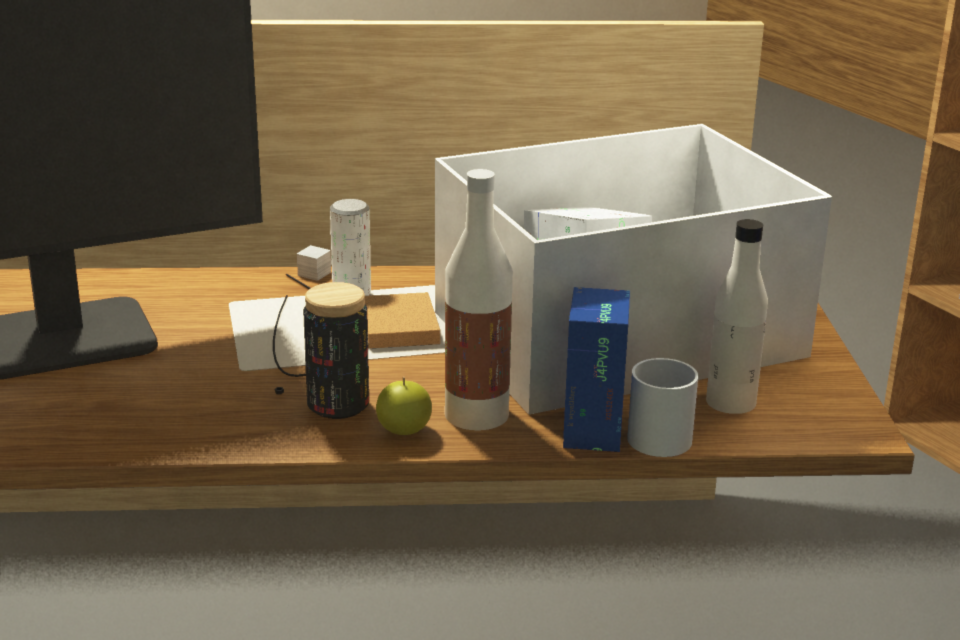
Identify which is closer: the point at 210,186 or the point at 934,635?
the point at 210,186

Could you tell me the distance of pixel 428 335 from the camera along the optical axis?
5.987 ft

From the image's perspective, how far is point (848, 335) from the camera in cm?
332.6

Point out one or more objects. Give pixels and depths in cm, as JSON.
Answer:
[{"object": "box", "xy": [596, 369], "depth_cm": 155.9}, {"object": "can", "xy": [351, 243], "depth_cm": 190.2}]

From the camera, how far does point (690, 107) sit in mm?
2342

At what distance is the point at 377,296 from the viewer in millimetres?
1912

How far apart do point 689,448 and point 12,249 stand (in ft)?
2.828

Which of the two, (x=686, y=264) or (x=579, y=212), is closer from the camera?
(x=686, y=264)

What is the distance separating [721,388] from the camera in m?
1.677

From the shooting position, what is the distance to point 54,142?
1719 millimetres

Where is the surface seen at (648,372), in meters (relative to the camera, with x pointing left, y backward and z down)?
(-0.193, -1.624, 0.060)

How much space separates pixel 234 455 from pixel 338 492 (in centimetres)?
106.4

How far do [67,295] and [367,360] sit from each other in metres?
0.437

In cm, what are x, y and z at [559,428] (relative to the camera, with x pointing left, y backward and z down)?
(-9.3, -164.7, 12.6)

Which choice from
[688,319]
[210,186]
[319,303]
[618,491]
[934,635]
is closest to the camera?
[319,303]

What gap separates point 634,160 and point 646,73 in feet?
1.373

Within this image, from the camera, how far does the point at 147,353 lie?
5.896ft

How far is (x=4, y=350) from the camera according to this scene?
1.781 metres
